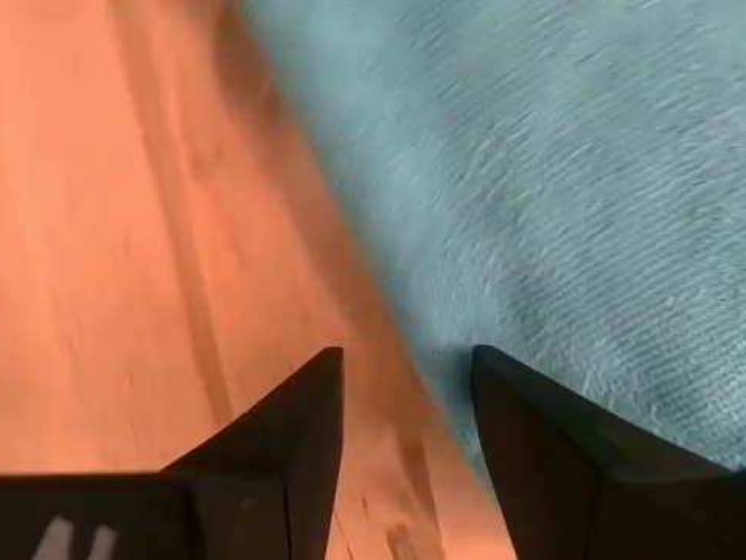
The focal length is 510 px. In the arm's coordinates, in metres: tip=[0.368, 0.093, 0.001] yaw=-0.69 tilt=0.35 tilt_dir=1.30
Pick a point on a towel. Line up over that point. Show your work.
Towel: at (586, 153)
Going straight down, the gripper lands at: (414, 368)
Offset right in the image ≈ 0.035 m
Offset up in the image ≈ 0.046 m
Image right, in the arm's axes = (cos(yaw), sin(yaw)) = (cos(-0.69), sin(-0.69)) = (0.771, -0.637)
Image up, in the arm's axes = (-sin(yaw), cos(yaw)) = (0.637, 0.771)
Move = offset right × image right + offset up × image up = 0.035 × (0.771, -0.637) + 0.046 × (0.637, 0.771) = (0.056, 0.013) m
Target = tip + move = (0.368, 0.093) + (0.056, 0.013) = (0.424, 0.106) m
Length of the move = √(0.056² + 0.013²) = 0.057 m
Lined up to begin with (within 0.02 m)? 0.057 ≥ 0.02, so no
